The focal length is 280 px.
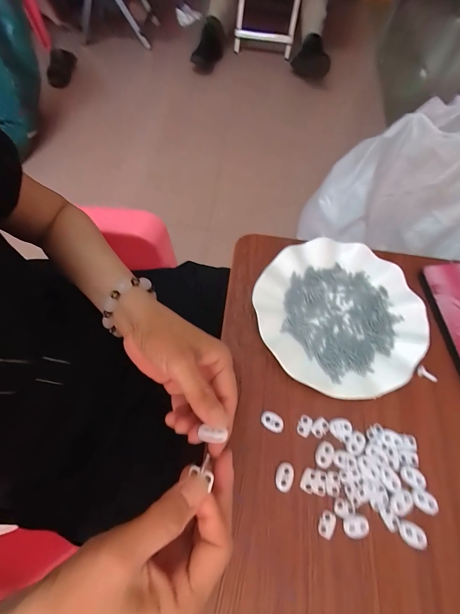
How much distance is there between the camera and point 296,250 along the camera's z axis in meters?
0.354

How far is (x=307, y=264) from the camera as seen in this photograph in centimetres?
35.6

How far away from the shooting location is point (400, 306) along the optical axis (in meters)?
0.337

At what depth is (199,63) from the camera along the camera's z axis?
1366mm

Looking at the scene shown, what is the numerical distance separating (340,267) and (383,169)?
415 millimetres

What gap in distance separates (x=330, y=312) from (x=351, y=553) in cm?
22.9

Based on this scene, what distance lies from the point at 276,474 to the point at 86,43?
1.901 m

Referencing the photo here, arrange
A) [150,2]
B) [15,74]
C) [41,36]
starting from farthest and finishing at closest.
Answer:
[150,2]
[41,36]
[15,74]

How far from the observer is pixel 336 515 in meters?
0.267

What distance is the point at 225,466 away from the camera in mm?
219

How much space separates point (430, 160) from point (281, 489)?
0.606m

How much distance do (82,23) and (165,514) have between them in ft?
6.363

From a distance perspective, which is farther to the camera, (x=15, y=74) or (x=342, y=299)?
(x=15, y=74)

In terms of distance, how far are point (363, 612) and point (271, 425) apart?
164 mm

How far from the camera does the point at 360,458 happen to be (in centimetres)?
28.2

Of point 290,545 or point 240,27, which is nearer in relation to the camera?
point 290,545

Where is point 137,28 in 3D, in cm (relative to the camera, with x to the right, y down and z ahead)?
(-44.0, -131.0, 130.1)

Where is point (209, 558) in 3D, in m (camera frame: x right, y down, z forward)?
(-0.013, 0.156, 0.178)

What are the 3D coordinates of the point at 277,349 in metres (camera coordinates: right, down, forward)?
(0.050, 0.045, 0.307)

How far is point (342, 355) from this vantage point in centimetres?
31.5

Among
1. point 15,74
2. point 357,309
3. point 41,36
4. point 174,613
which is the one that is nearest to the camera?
point 174,613

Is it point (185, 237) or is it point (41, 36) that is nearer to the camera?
point (41, 36)

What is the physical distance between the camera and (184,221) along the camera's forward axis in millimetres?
1936
